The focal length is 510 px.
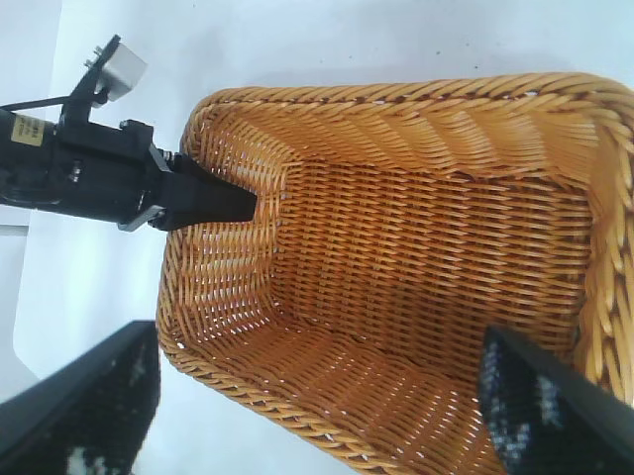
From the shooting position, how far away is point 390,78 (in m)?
0.35

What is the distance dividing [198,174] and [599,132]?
0.24 meters

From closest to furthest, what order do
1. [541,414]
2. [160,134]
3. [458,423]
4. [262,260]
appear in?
1. [541,414]
2. [458,423]
3. [262,260]
4. [160,134]

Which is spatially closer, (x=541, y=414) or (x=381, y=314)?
(x=541, y=414)

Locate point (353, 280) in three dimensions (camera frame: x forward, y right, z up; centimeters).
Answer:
(34.8, 2.3, -3.7)

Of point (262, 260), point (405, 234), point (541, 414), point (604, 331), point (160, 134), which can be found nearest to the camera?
point (541, 414)

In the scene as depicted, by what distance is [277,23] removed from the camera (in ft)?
1.38

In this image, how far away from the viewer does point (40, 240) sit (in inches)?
25.34

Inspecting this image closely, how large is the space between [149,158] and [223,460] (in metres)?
0.25

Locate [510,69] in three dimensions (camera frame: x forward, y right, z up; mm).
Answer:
(299, 111, 92)

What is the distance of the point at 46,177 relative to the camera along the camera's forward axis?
0.917 feet

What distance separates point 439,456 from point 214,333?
0.18m

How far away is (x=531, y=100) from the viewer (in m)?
0.21

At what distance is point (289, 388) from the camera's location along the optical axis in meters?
0.29

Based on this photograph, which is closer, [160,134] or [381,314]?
[381,314]

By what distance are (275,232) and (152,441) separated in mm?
242

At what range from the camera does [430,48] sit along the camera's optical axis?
13.10 inches

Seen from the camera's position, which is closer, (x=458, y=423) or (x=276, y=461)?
(x=458, y=423)

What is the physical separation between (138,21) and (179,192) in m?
0.33

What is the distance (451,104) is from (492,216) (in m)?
0.09

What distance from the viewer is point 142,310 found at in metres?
0.50

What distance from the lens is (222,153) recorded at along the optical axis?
36.1 centimetres

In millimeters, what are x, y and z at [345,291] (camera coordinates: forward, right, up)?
(350, 17, -45)
